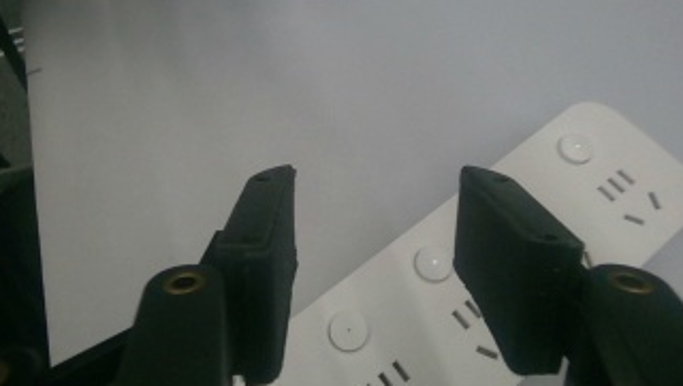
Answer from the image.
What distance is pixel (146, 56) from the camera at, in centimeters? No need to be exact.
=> 27 centimeters
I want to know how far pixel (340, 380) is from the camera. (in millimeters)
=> 168 millimeters
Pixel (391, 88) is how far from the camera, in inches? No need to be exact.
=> 10 inches
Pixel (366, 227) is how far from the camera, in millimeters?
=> 227 millimeters
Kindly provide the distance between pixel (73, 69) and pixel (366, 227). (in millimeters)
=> 195 millimeters
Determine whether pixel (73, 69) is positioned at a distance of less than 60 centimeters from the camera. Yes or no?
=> yes
